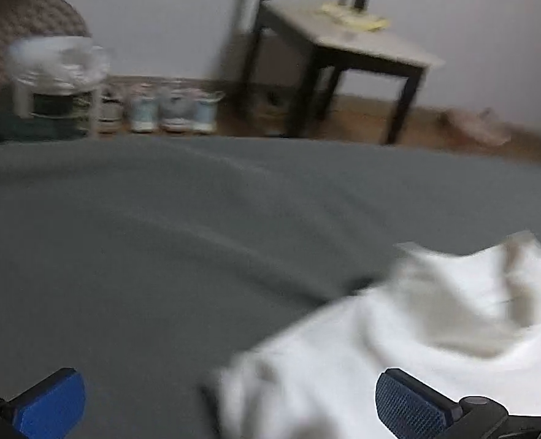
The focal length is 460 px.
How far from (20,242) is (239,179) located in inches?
5.82

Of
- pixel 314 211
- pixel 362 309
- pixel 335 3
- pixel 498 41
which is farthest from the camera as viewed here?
pixel 498 41

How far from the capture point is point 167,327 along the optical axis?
19.9 cm

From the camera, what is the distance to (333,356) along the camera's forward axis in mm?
213

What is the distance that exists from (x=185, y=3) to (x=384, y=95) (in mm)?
891

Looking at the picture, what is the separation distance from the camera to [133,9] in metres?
1.281

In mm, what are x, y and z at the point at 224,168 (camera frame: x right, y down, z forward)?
(-30, -34, 306)

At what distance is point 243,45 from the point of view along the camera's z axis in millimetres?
1488

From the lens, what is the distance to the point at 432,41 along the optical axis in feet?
5.594

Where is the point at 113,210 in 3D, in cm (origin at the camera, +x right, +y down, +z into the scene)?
(-8.5, -0.6, 24.0)

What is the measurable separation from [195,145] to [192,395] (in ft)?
0.607

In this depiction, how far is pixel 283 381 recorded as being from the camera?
0.192 m

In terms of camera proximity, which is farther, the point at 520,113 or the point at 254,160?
the point at 520,113

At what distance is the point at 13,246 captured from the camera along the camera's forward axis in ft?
0.647

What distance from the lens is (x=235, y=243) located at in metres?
0.257

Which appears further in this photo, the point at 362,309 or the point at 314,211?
the point at 314,211

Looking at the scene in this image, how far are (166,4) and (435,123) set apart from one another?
4.252 feet

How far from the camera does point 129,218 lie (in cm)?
24.0

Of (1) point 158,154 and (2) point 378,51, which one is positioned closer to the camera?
(1) point 158,154

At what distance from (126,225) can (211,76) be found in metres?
1.388

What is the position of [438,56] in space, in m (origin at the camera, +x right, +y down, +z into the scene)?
(0.711, -0.691, 1.760)

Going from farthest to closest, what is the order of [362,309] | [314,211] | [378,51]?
[378,51] > [314,211] > [362,309]

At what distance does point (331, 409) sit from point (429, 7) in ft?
5.873
